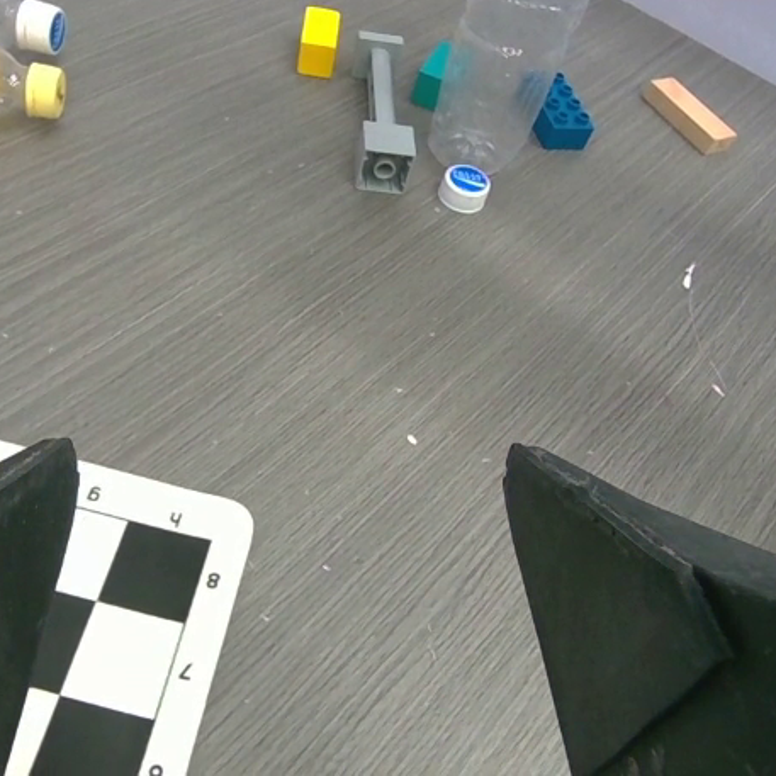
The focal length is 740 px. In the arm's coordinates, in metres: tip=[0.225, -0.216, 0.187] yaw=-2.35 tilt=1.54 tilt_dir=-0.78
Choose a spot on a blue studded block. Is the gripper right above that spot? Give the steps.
Blue studded block: at (564, 123)
Spot straight below the gripper: (239, 693)
Offset right in the image ≈ 0.205 m
Offset up in the image ≈ 0.372 m
Image right, in the arm's axes = (cos(yaw), sin(yaw)) = (cos(-2.35), sin(-2.35)) = (-0.703, -0.711)
Image up, in the arm's axes = (-sin(yaw), cos(yaw)) = (0.711, -0.703)
Move = offset right × image right + offset up × image up = 0.205 × (-0.703, -0.711) + 0.372 × (0.711, -0.703) = (0.120, -0.407) m
Target = tip + move = (0.225, -0.216) + (0.120, -0.407) = (0.345, -0.623) m
Length of the move = √(0.120² + (-0.407)²) = 0.424 m
Lined up (within 0.02 m)? 0.424 ≥ 0.02, so no
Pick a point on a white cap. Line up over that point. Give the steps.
White cap: at (464, 189)
Spot straight below the gripper: (239, 693)
Offset right in the image ≈ 0.124 m
Offset up in the image ≈ 0.296 m
Image right, in the arm's axes = (cos(yaw), sin(yaw)) = (cos(-2.35), sin(-2.35)) = (-0.703, -0.711)
Image up, in the arm's axes = (-sin(yaw), cos(yaw)) = (0.711, -0.703)
Move = offset right × image right + offset up × image up = 0.124 × (-0.703, -0.711) + 0.296 × (0.711, -0.703) = (0.123, -0.296) m
Target = tip + move = (0.225, -0.216) + (0.123, -0.296) = (0.348, -0.512) m
Length of the move = √(0.123² + (-0.296)²) = 0.321 m
Already lined up (within 0.02 m)? 0.321 ≥ 0.02, so no
